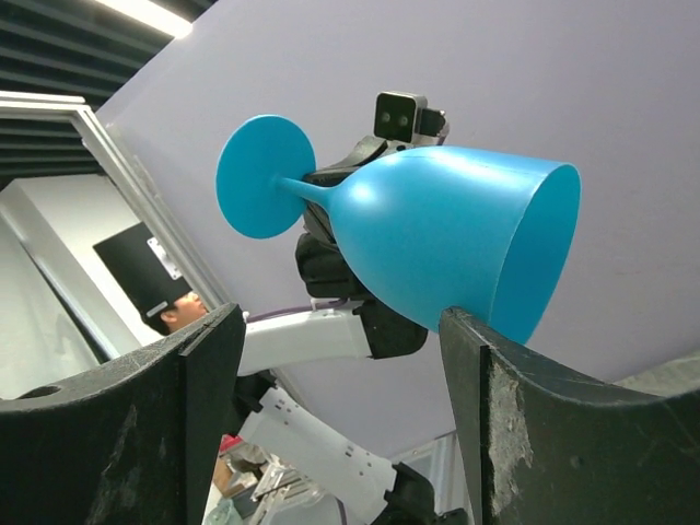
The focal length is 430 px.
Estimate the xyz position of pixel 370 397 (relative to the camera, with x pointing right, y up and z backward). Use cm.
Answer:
(2.4, -27.3, -84.8)

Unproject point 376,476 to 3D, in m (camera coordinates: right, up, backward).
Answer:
(0.022, -0.262, -0.516)

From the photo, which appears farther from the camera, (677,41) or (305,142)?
(677,41)

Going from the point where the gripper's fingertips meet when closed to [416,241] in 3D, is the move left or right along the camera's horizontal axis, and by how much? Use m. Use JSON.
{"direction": "right", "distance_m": 0.024}

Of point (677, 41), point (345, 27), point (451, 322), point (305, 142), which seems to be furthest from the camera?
point (345, 27)

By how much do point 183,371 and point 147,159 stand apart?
34.33 inches

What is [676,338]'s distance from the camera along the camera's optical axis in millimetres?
656

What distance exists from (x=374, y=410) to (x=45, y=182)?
348.4 centimetres

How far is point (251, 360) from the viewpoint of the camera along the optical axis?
0.49 meters

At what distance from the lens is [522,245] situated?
0.638 feet

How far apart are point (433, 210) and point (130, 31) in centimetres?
313.3

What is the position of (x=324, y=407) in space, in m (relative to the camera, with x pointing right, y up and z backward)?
(-0.070, -0.305, -0.885)

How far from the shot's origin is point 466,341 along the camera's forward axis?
4.58 inches

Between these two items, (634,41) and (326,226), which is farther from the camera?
(634,41)

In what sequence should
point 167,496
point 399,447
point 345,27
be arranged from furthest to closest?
point 399,447 → point 345,27 → point 167,496

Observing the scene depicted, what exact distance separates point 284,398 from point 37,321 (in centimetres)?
315.7

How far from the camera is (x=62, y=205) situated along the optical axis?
3.24 m

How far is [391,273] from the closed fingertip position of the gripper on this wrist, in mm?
24

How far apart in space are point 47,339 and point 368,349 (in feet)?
10.71

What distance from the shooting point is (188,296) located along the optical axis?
1.05 m

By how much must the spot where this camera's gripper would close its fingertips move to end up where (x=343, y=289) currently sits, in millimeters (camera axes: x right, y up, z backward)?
(-11, -14, -290)

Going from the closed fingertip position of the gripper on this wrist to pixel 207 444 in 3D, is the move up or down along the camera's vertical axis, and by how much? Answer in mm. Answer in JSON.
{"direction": "down", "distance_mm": 30}

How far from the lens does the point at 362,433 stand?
0.88m

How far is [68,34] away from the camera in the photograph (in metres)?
2.33

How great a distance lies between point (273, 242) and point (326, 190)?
0.61 m

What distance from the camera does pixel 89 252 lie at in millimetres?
3184

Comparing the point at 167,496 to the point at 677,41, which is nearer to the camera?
the point at 167,496
